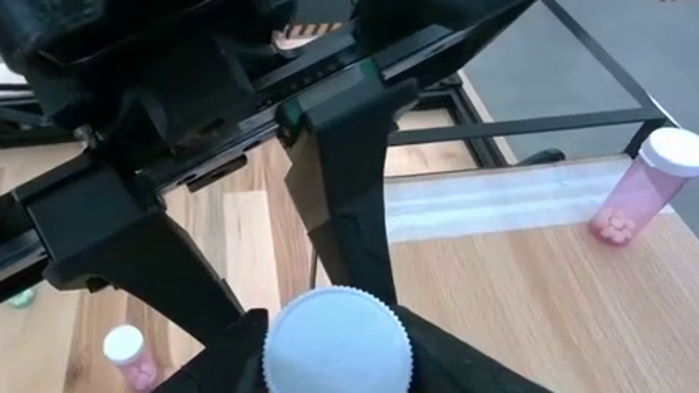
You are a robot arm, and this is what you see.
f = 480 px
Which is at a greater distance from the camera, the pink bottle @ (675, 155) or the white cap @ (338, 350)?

pink bottle

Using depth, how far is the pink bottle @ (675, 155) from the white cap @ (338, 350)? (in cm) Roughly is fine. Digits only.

22

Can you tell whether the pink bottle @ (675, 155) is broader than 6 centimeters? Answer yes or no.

no

